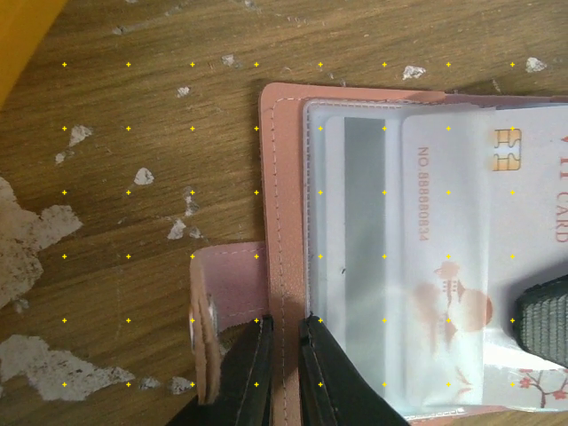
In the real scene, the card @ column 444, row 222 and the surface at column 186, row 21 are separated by nine centimetres, point to point.
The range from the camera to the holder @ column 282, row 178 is ten centimetres.
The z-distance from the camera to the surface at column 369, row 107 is ten centimetres.
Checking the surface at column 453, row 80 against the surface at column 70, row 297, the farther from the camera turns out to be the surface at column 453, row 80.
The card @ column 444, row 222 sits ten centimetres from the camera.
